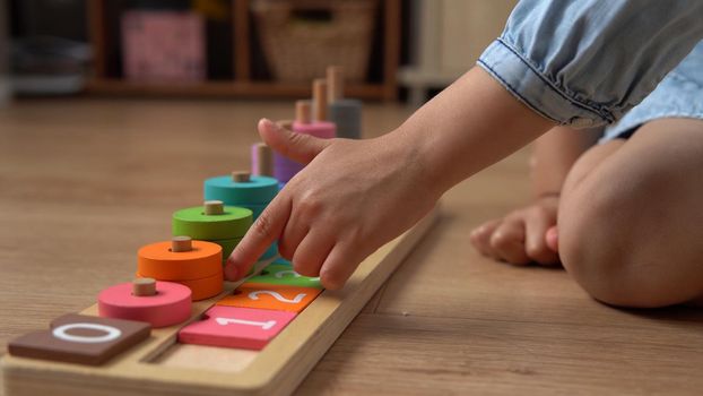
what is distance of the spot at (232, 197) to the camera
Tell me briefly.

Roughly 569 mm from the viewpoint.

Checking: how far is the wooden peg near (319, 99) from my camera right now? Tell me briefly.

670 mm or so.

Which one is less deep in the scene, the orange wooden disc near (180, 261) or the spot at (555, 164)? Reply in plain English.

The orange wooden disc near (180, 261), by the look of it.

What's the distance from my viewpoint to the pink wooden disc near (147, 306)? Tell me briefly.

Close to 465 mm.

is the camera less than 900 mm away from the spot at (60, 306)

Yes

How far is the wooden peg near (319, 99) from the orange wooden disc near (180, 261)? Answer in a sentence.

They're about 196 mm apart.

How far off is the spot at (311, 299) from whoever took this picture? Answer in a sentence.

The camera is 508 mm from the spot at (311, 299).

